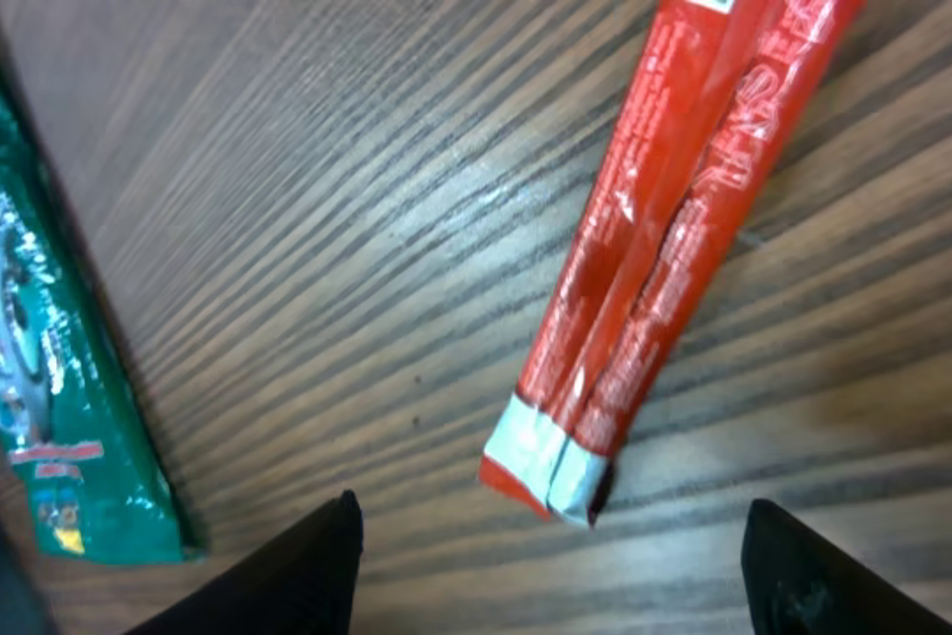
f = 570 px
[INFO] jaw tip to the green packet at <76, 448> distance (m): 0.264
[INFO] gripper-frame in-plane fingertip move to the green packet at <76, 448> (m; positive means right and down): (-0.212, 0.087)
